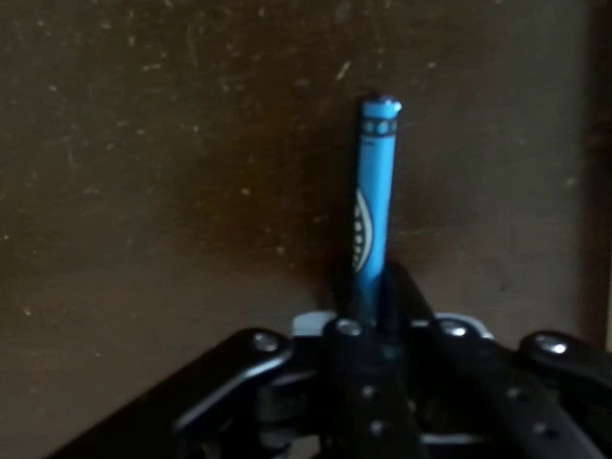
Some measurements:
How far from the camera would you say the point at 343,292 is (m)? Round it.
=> 0.15 m
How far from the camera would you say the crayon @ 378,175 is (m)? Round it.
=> 0.15 m
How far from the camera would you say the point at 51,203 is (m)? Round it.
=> 0.15 m
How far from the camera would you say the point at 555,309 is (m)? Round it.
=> 0.18 m
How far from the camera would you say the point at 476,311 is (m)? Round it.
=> 0.18 m
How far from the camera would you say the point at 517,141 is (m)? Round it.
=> 0.16 m
